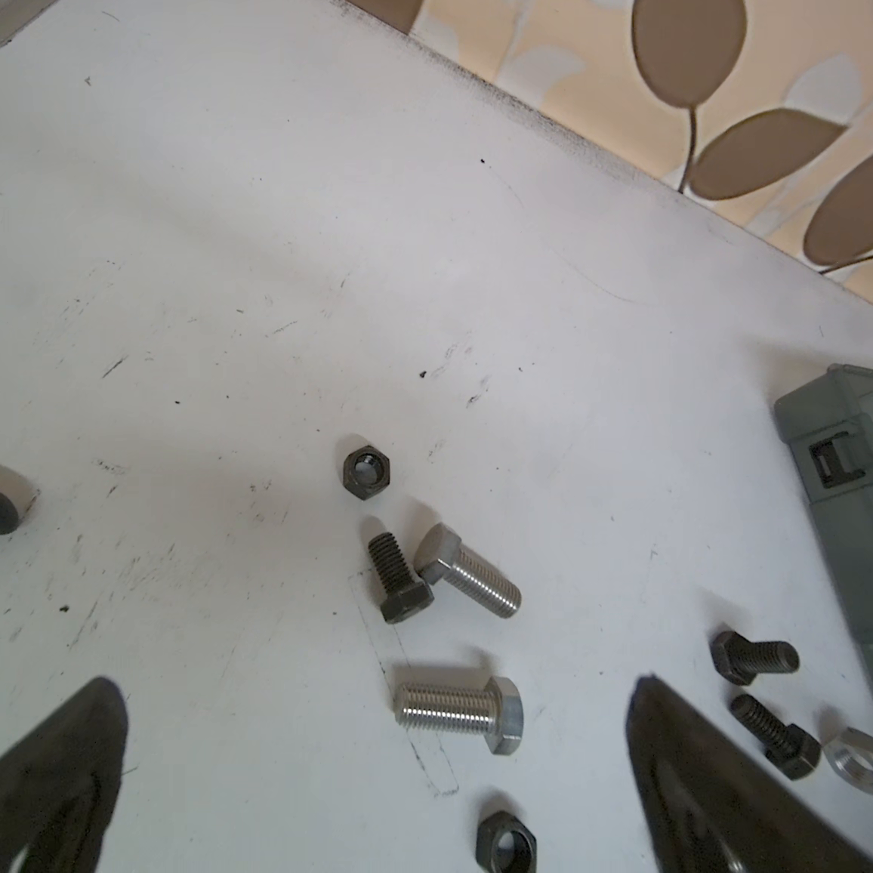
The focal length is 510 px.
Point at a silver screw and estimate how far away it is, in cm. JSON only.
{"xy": [448, 562], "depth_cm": 22.0}
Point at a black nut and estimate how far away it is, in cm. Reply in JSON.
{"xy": [498, 824], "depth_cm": 19.9}
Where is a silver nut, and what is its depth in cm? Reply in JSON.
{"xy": [856, 751], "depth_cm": 25.1}
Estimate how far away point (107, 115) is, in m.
0.288
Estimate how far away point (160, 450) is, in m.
0.225
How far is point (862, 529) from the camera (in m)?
0.295
